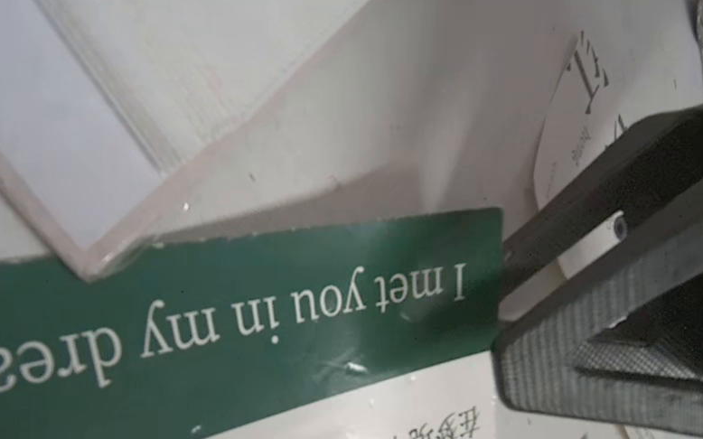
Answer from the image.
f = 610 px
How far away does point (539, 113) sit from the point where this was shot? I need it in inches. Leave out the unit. 9.4
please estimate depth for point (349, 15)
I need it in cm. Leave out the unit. 15.4
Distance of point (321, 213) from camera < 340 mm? Yes.
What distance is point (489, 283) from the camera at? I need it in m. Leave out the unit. 0.179
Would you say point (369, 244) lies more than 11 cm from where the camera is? Yes.
